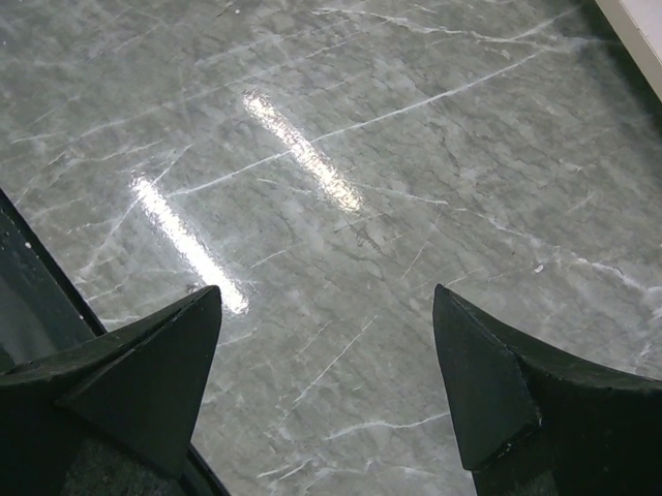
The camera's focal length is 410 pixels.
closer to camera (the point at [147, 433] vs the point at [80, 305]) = The point at [147, 433]
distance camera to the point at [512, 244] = 0.30 m
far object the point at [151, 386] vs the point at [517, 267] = The point at [517, 267]
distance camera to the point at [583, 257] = 0.30 m
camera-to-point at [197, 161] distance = 0.33 m
